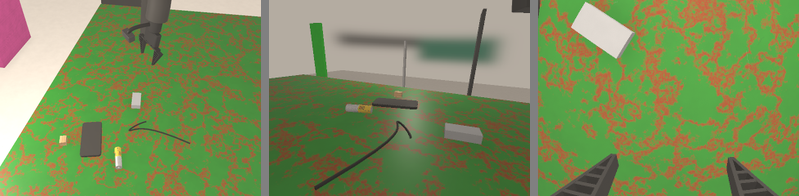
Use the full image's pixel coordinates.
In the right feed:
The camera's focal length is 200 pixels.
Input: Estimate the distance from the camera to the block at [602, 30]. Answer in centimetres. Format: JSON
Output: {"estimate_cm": 20.6}
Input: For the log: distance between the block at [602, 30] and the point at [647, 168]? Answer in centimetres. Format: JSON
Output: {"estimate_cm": 19.1}
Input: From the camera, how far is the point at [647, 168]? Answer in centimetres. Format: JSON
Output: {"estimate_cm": 27.4}
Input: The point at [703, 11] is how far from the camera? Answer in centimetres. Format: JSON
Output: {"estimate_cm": 21.5}
